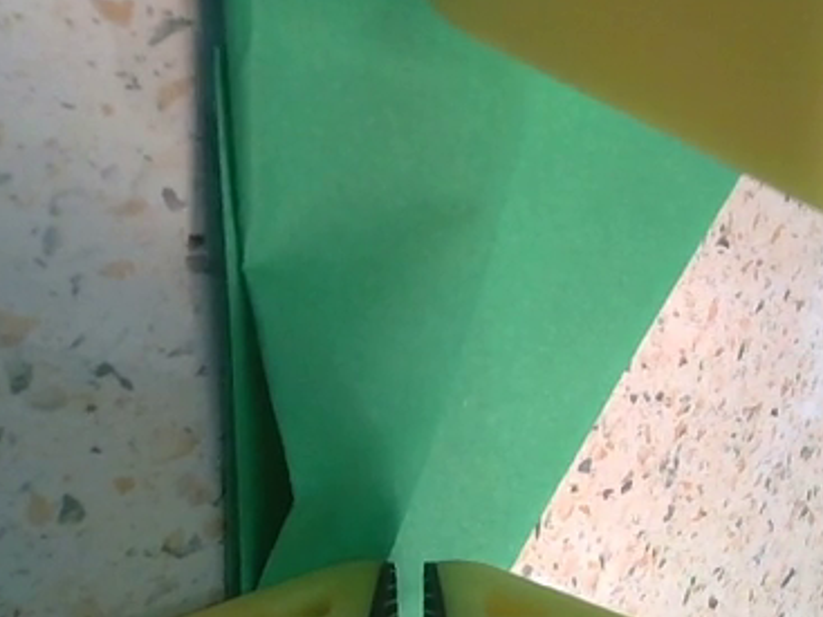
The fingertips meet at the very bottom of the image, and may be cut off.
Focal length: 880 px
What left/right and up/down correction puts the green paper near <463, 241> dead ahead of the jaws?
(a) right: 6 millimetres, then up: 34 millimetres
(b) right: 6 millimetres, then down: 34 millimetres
(a)

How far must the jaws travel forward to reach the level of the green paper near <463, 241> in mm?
17 millimetres

